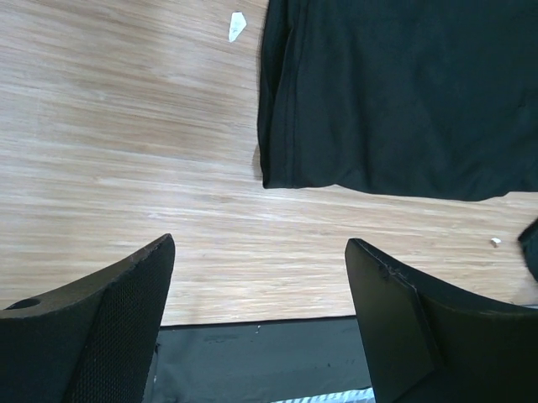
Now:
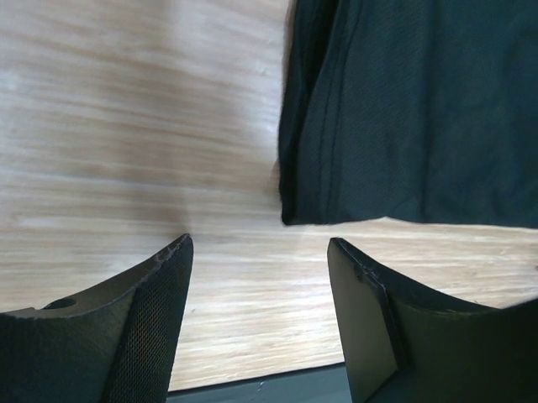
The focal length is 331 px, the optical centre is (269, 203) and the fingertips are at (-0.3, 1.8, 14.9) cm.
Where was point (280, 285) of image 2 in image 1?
[267, 240]
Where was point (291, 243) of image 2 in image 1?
[272, 205]
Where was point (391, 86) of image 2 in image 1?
[330, 93]
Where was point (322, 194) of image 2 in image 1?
[288, 167]
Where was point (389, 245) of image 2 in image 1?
[350, 212]
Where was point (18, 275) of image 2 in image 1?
[93, 217]
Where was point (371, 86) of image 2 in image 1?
[315, 93]
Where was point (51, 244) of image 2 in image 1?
[115, 197]
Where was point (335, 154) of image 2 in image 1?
[296, 138]
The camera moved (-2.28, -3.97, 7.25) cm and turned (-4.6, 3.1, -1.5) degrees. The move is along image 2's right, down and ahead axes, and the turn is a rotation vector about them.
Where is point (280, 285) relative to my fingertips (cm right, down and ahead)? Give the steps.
Match in image 1: (267, 240)
Lens distortion: small
Corrected for the turn = (267, 240) rotated by (4.6, -3.1, 1.5) degrees = (249, 213)
Shift in y = 213 - 285 = -72 px
Pixels from centre = 213 - 203 = 10 px
Depth = (focal length * move down - pixels from centre * move ahead) / shift = (331 * (-3.97) - 10 * 7.25) / (-72) = (-1314.07 - 72.5) / (-72) = -1386.57 / (-72) = 19.3 cm
Right of the camera = (x - centre x) * depth / focal length = (280 - 269) * 19.3 / 331 = 0.6 cm
Down from the camera = (y - centre y) * depth / focal length = (285 - 203) * 19.3 / 331 = 4.8 cm
Offset = (right, down, depth) - fingertips = (0.6, 4.8, 19.3) - (-0.3, 1.8, 14.9) = (0.9, 3.0, 4.4) cm
Between the fingers? no
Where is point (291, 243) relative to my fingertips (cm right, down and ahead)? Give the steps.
Match in image 1: (272, 205)
Lens distortion: small
Corrected for the turn = (272, 205) rotated by (4.6, -3.1, 1.5) degrees = (254, 178)
Shift in y = 178 - 243 = -65 px
Pixels from centre = 178 - 203 = -25 px
Depth = (focal length * move down - pixels from centre * move ahead) / shift = (331 * (-3.97) - (-25) * 7.25) / (-65) = (-1314.07 - (-181.25)) / (-65) = -1132.82 / (-65) = 17.4 cm
Right of the camera = (x - centre x) * depth / focal length = (291 - 269) * 17.4 / 331 = 1.2 cm
Down from the camera = (y - centre y) * depth / focal length = (243 - 203) * 17.4 / 331 = 2.1 cm
Offset = (right, down, depth) - fingertips = (1.2, 2.1, 17.4) - (-0.3, 1.8, 14.9) = (1.5, 0.3, 2.5) cm
Between the fingers? no
